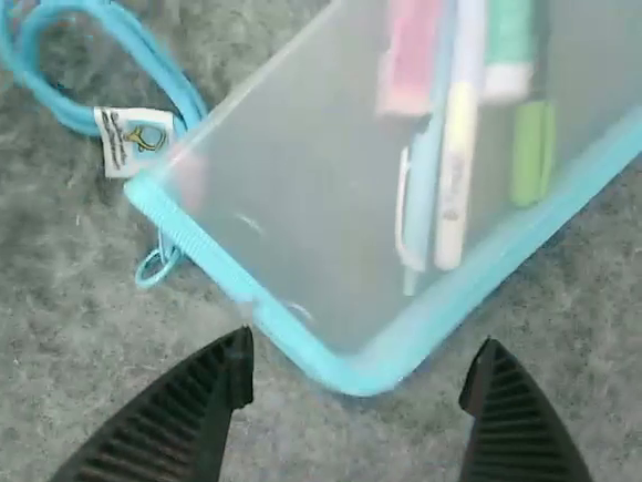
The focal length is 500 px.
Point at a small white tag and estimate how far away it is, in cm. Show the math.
Pixel: (136, 135)
Edge pixels: (102, 142), (172, 142)
Size in pixels = 172 − 102 = 70 px
Real size ≈ 2.7 cm
Distance from the camera = focal length × real size / size in pixels = 500 × 2.7 / 70 = 19.3 cm
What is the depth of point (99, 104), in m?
0.20
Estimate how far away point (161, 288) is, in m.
0.21
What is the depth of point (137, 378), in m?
0.21
